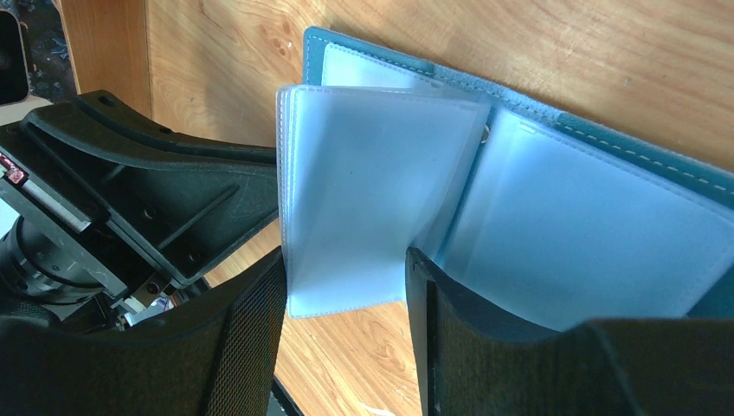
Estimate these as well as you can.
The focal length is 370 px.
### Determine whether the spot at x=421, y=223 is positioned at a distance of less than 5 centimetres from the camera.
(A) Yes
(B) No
(B)

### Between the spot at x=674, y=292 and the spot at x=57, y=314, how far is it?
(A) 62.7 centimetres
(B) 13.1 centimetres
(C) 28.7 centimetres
(C)

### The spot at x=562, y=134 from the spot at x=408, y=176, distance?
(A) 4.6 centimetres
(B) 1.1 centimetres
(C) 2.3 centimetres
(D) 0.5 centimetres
(A)

